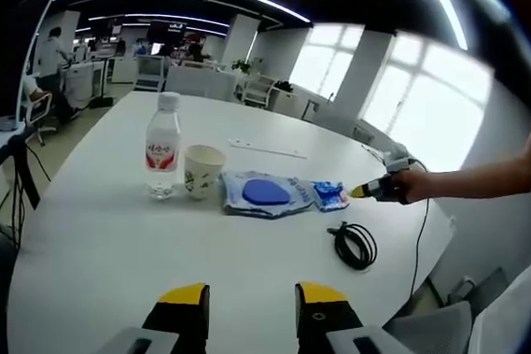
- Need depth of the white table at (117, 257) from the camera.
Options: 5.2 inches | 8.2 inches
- 8.2 inches
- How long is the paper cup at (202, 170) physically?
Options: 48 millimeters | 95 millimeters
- 95 millimeters
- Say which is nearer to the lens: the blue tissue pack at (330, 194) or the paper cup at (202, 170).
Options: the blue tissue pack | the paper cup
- the paper cup
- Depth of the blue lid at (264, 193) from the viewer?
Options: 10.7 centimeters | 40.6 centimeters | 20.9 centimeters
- 40.6 centimeters
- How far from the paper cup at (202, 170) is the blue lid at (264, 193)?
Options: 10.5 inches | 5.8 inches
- 5.8 inches
